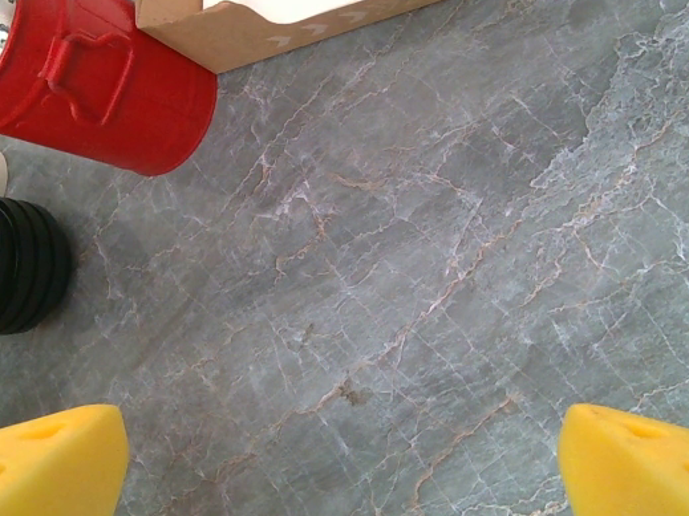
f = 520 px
Query: Which is it in the photo: is the bucket seen at (84,65) to the left or to the right of the box seen at (308,0)?
[a] right [b] left
Result: b
Query: Is advancing the gripper 10 in too little to take its fingertips up to the bucket seen at (84,65)?
[a] No [b] Yes
Result: a
Query: Moving the gripper 5 in ahead, are its fingertips carried past the box seen at (308,0)?
[a] Yes [b] No
Result: b
